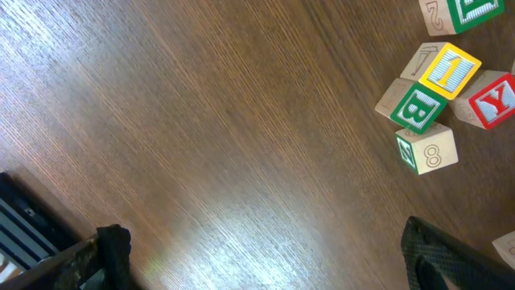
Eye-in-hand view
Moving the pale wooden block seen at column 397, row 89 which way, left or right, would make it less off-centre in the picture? left
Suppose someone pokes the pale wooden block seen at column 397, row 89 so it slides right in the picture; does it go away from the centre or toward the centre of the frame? away from the centre
